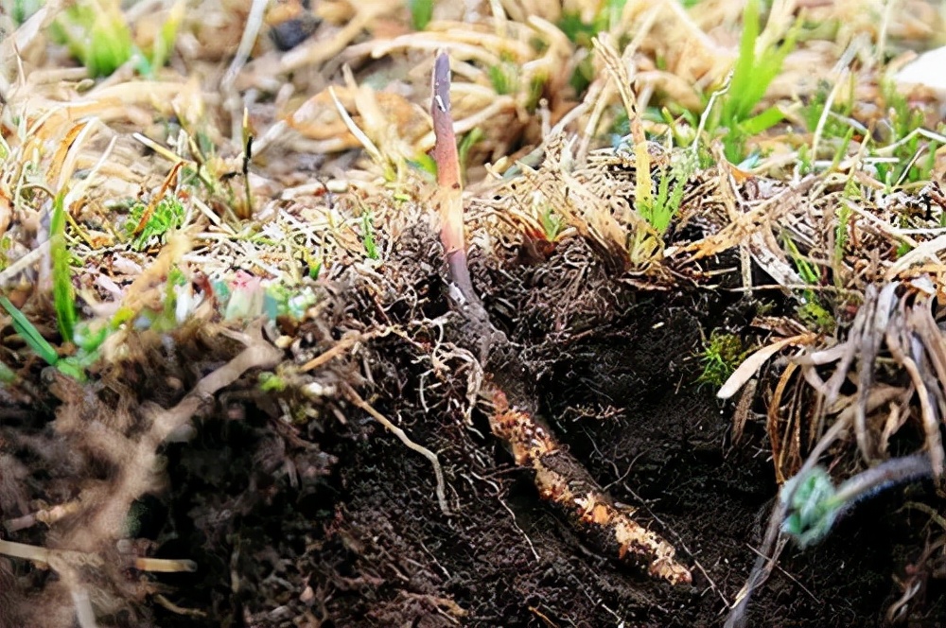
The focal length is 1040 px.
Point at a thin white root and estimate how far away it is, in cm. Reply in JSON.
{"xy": [406, 442], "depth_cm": 15.3}
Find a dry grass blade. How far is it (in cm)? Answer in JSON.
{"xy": [758, 363], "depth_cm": 15.2}
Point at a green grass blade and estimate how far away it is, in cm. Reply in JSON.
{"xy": [61, 270], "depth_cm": 14.9}
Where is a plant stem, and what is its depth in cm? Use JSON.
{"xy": [883, 478], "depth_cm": 14.8}
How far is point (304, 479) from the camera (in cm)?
15.0
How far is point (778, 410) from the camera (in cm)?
15.5
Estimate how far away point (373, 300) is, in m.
0.156
